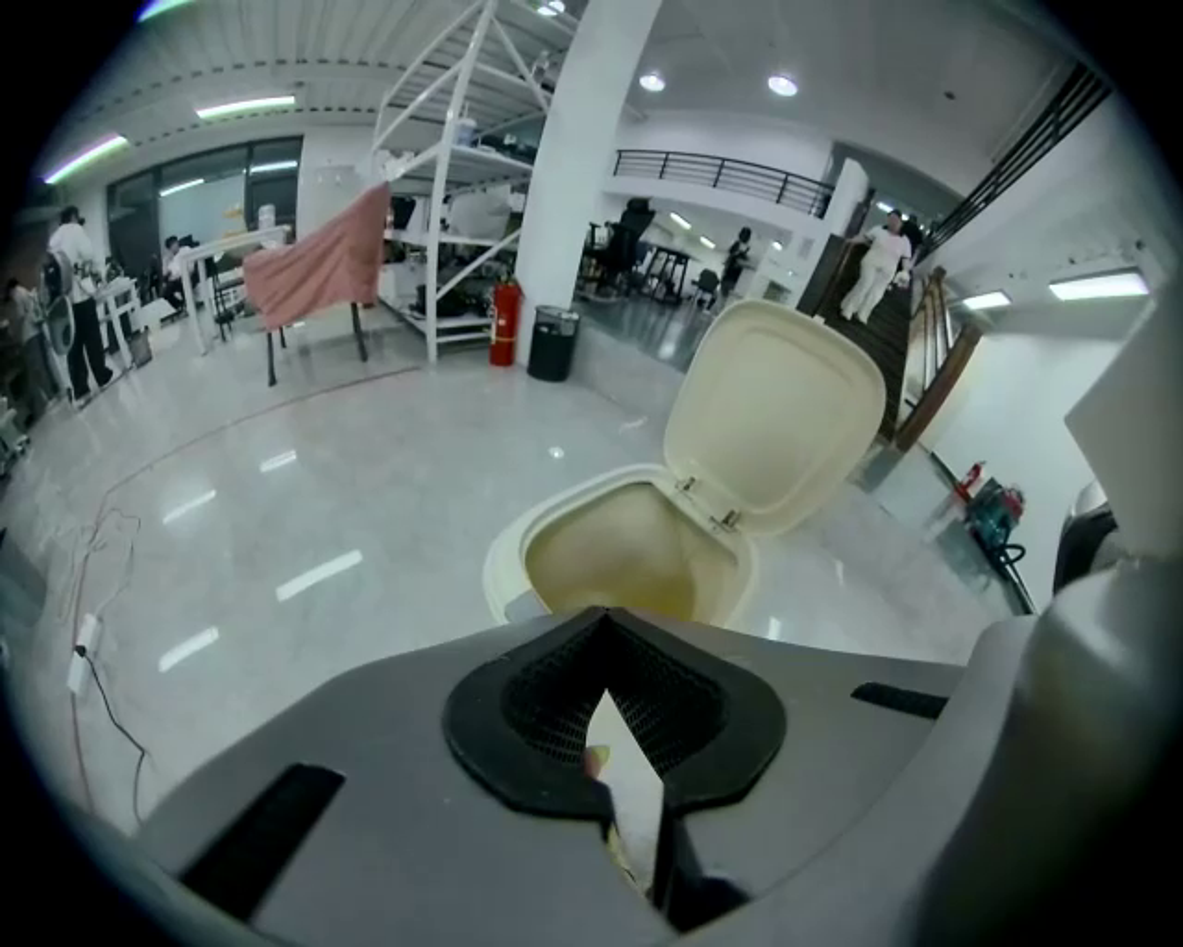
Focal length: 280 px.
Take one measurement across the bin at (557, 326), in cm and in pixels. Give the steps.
Physical span ≈ 35.7 cm
Opposite edges: (546, 380), (559, 307)
Span in the image = √((559 − 546)² + (380 − 307)²) = 74 px
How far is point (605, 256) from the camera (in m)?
2.42
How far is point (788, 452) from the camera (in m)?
0.25
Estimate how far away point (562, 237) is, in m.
1.08
